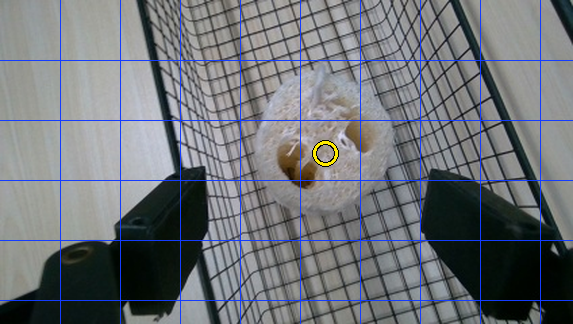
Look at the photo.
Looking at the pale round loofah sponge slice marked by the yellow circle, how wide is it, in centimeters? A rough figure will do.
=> 6 cm.
